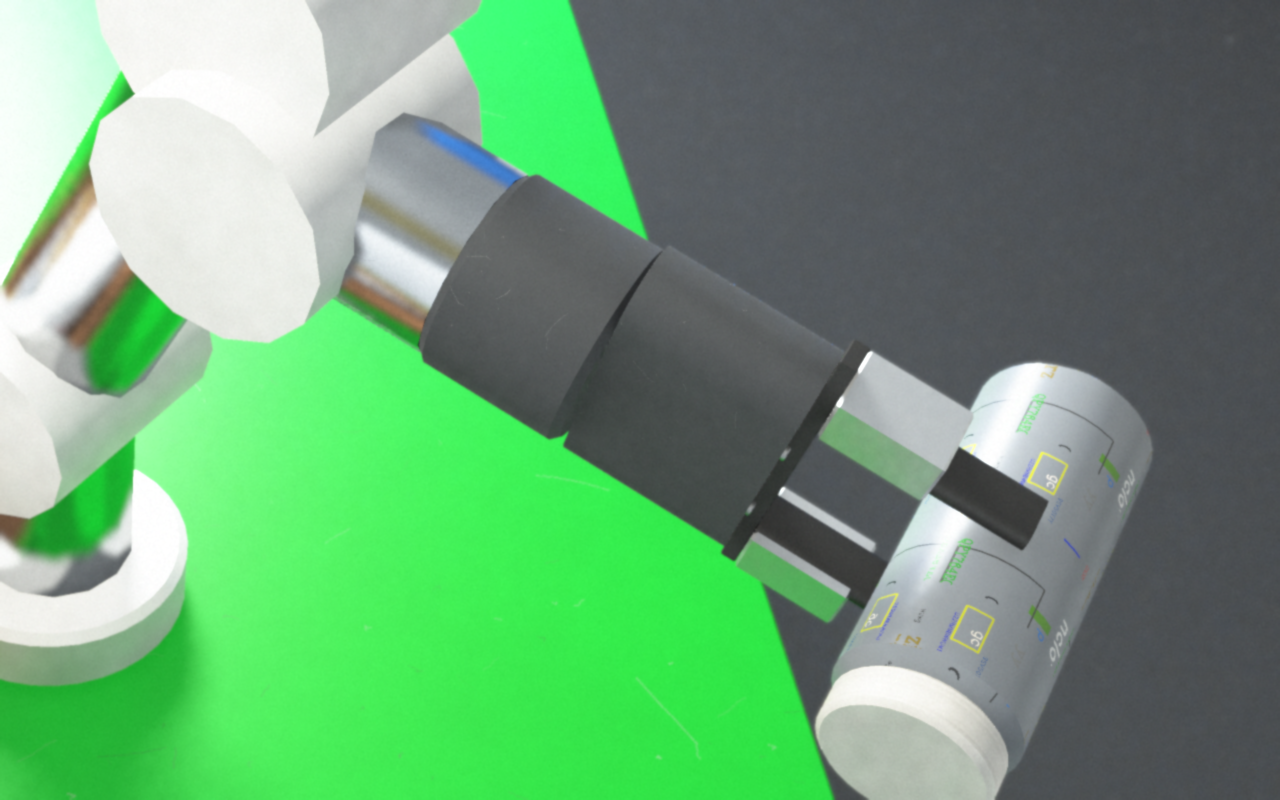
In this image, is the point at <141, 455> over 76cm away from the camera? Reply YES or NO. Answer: YES
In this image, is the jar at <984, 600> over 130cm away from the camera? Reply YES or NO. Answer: NO
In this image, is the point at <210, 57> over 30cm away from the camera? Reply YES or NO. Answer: YES
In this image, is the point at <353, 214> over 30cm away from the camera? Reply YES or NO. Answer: YES
